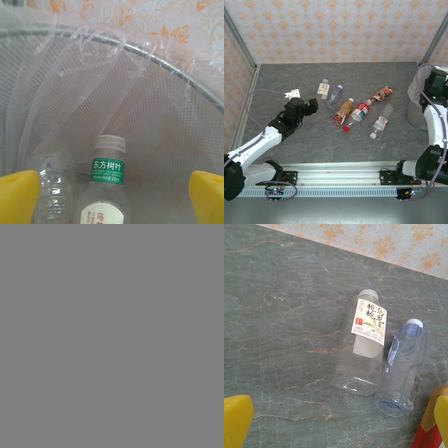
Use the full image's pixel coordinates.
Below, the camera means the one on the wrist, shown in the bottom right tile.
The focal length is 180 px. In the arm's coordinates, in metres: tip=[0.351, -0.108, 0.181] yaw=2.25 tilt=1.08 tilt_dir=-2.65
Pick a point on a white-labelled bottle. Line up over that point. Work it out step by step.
White-labelled bottle: pixel (366, 347)
Where the gripper would land: (301, 438)
Error right in the picture ≈ 0.074 m
Error up in the picture ≈ 0.114 m
Picture right, in the arm's axes = (cos(yaw), sin(yaw)) = (cos(2.25), sin(2.25)) = (-0.628, 0.778)
Picture up, in the arm's axes = (-sin(yaw), cos(yaw)) = (-0.778, -0.628)
Move = error right · picture right + error up · picture up = 0.074 · (-0.628, 0.778) + 0.114 · (-0.778, -0.628) = (-0.135, -0.014) m
Target = tip + move = (0.351, -0.108) + (-0.135, -0.014) = (0.216, -0.122) m
Distance to move = √((-0.135)² + (-0.014)²) = 0.136 m
Lined up before the move (within 0.02 m)? 0.136 ≥ 0.02, so no
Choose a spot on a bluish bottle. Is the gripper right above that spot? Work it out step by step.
Bluish bottle: pixel (401, 364)
Where the gripper would land: (301, 438)
Error right in the picture ≈ 0.131 m
Error up in the picture ≈ 0.095 m
Picture right, in the arm's axes = (cos(yaw), sin(yaw)) = (cos(2.25), sin(2.25)) = (-0.628, 0.778)
Picture up, in the arm's axes = (-sin(yaw), cos(yaw)) = (-0.778, -0.628)
Move = error right · picture right + error up · picture up = 0.131 · (-0.628, 0.778) + 0.095 · (-0.778, -0.628) = (-0.156, 0.042) m
Target = tip + move = (0.351, -0.108) + (-0.156, 0.042) = (0.195, -0.066) m
Distance to move = √((-0.156)² + 0.042²) = 0.162 m
Lined up (within 0.02 m)? 0.162 ≥ 0.02, so no
